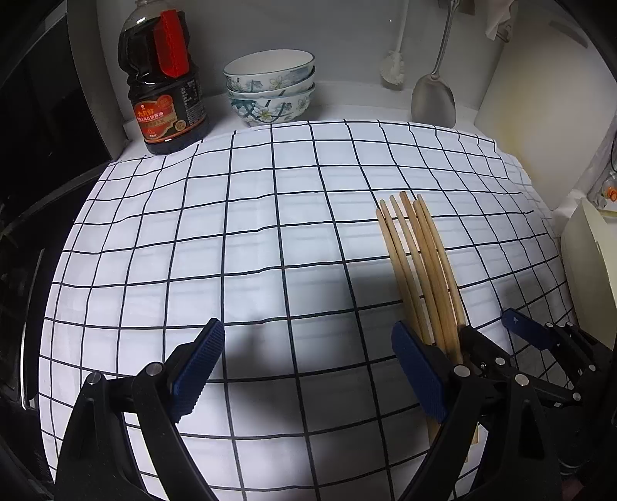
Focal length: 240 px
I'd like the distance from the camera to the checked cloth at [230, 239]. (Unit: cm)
approx. 19.0 cm

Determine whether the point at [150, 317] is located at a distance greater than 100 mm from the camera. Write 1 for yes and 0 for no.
1

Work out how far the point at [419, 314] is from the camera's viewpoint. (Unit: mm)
approx. 160 mm

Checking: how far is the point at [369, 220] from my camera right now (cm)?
approx. 20.6 cm

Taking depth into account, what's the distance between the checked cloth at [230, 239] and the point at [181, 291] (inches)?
approx. 2.4 in

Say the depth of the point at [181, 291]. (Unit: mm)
approx. 163 mm

